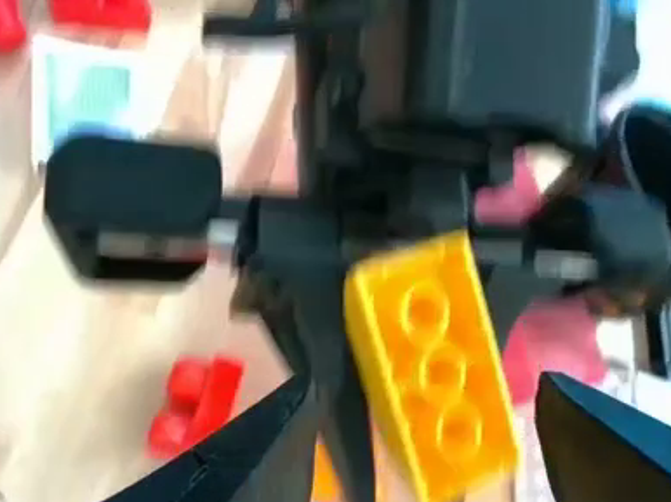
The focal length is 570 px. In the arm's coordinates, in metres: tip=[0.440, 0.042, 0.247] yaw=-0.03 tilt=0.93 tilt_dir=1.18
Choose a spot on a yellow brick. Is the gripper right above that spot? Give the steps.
Yellow brick: at (430, 363)
Going straight down, the gripper lands at: (337, 464)
Offset right in the picture ≈ 0.009 m
Offset up in the picture ≈ 0.017 m
Picture right, in the arm's axes = (cos(yaw), sin(yaw)) = (cos(-0.03), sin(-0.03)) = (1.000, -0.030)
Picture up, in the arm's axes = (-sin(yaw), cos(yaw)) = (0.030, 1.000)
Move = offset right * picture right + offset up * picture up = 0.009 * (1.000, -0.030) + 0.017 * (0.030, 1.000) = (0.010, 0.017) m
Target = tip + move = (0.440, 0.042) + (0.010, 0.017) = (0.450, 0.059) m
Distance to move = sqrt(0.010^2 + 0.017^2) = 0.01972 m
Lined up (within 0.02 m)? 0.01972 < 0.02, so yes
